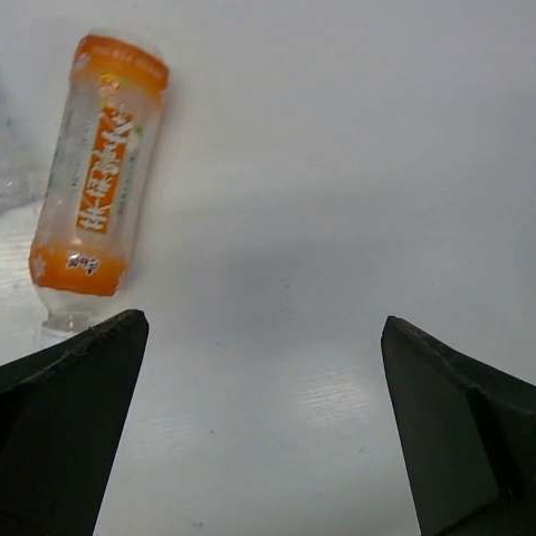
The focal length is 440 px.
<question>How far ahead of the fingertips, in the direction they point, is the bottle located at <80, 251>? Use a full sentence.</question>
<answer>The gripper's remaining advance to be level with the bottle located at <80, 251> is 4.1 inches.</answer>
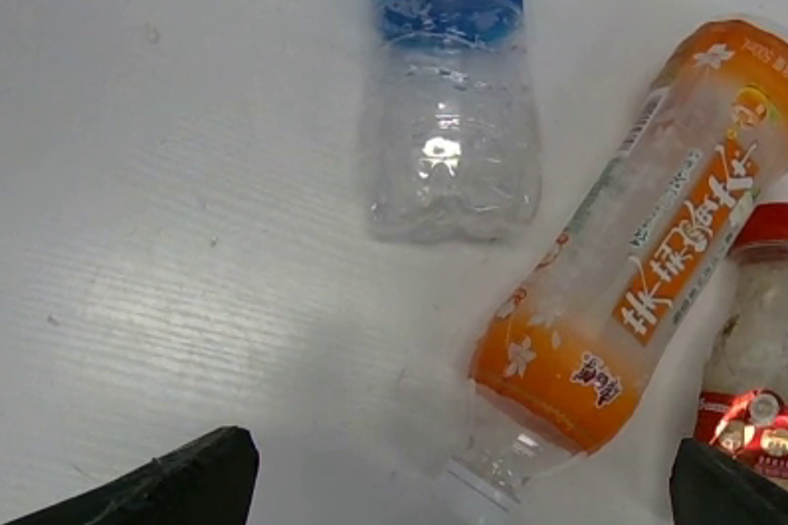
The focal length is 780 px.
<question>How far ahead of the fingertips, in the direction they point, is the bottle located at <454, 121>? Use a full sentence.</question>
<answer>The gripper's remaining advance to be level with the bottle located at <454, 121> is 6.6 inches.</answer>
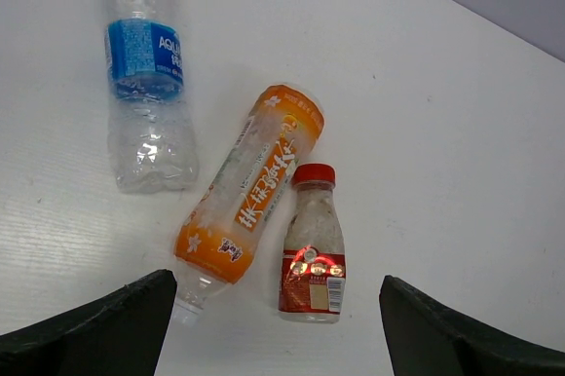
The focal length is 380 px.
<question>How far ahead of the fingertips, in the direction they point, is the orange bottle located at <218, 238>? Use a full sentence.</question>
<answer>The gripper's remaining advance to be level with the orange bottle located at <218, 238> is 3.9 inches.</answer>
